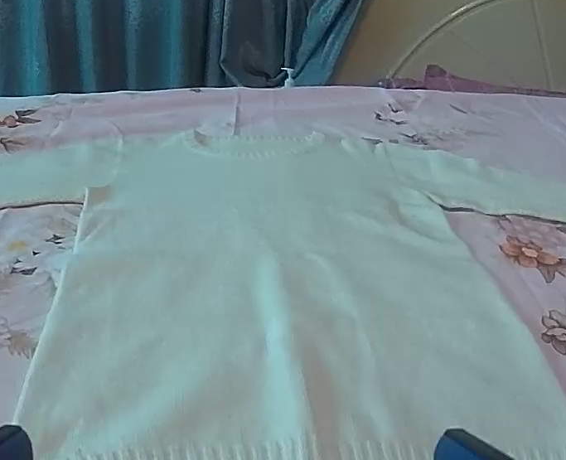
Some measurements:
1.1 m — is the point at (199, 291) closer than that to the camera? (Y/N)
Y
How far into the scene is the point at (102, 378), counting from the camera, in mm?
The depth is 375 mm.
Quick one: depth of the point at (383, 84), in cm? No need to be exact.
The camera is 208 cm from the point at (383, 84).
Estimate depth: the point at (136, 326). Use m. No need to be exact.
Its depth is about 0.43 m.
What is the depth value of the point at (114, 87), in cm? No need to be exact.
The depth is 198 cm.
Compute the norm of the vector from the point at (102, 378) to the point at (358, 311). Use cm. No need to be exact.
Straight line: 20 cm.
